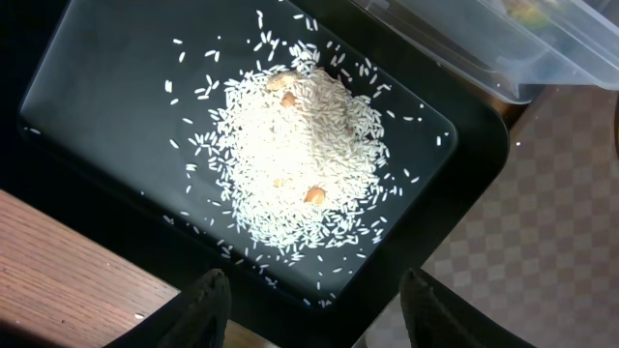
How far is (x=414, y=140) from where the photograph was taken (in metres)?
0.205

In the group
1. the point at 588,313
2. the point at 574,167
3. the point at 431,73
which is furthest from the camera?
the point at 588,313

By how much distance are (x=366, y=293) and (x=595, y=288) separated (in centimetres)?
17.4

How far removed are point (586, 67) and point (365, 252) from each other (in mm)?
158

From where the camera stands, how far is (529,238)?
0.222 metres

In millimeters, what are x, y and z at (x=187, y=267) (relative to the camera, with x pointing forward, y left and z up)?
(205, 82, -61)

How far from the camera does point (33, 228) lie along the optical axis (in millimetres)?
223

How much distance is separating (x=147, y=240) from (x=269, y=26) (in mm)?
155

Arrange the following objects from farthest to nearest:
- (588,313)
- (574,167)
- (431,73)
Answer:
(588,313)
(574,167)
(431,73)

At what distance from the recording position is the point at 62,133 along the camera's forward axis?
204mm

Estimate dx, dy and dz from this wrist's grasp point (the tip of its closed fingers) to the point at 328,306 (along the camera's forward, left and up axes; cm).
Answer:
(13.8, -1.3, -6.5)

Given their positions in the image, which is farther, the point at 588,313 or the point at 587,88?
the point at 588,313

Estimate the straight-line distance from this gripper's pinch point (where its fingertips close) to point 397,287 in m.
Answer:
0.118

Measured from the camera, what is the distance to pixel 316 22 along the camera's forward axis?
188mm

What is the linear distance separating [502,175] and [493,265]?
2.65 inches

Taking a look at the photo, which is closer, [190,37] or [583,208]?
[190,37]

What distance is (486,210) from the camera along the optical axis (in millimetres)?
217

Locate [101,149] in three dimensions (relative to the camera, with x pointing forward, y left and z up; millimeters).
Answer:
(206, 140, 17)

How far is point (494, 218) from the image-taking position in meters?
0.218

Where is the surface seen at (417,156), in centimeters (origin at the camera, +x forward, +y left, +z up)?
(20.8, -7.0, 1.2)

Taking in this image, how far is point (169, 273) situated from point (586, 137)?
0.283 metres

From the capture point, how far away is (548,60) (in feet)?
0.485

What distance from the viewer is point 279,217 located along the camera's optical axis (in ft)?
0.708

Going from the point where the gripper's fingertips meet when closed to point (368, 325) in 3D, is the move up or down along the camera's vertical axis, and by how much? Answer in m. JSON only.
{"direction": "down", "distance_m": 0.060}

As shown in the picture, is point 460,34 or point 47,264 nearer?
point 460,34

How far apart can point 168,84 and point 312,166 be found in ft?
0.342

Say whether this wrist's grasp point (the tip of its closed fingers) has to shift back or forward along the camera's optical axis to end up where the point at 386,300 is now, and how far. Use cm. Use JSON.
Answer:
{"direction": "forward", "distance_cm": 10.1}
